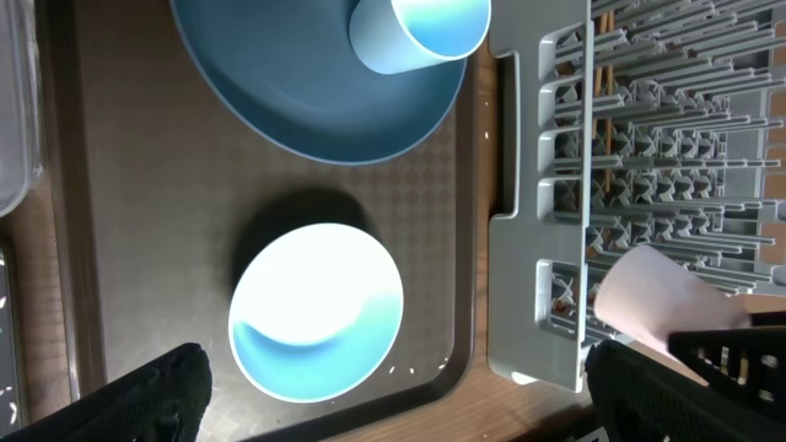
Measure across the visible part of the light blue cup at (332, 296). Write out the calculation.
Real size ~ 11.9 cm
Opposite edges: (249, 380), (382, 246)
Apparent size = sqrt((382 - 249)**2 + (380 - 246)**2) = 189 px
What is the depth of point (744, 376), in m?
0.245
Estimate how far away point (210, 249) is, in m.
0.268
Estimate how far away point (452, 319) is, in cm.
37.8
